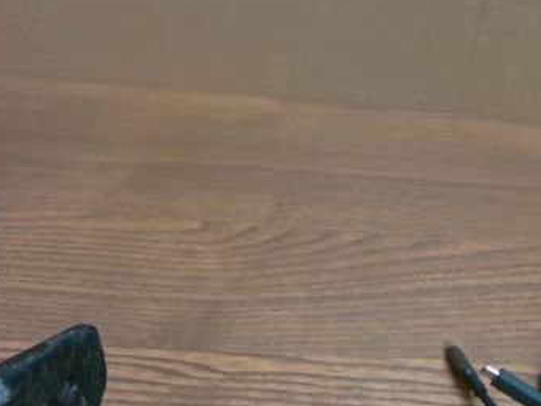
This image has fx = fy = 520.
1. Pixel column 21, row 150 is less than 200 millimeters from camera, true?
No.
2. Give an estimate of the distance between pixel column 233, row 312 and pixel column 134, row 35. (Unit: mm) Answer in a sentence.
The segment joining pixel column 233, row 312 and pixel column 134, row 35 has a length of 386 millimeters.
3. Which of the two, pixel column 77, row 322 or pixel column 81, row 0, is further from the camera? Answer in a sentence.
Between pixel column 77, row 322 and pixel column 81, row 0, the object deeper in the scene is pixel column 81, row 0.
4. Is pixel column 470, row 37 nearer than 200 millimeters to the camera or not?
No.
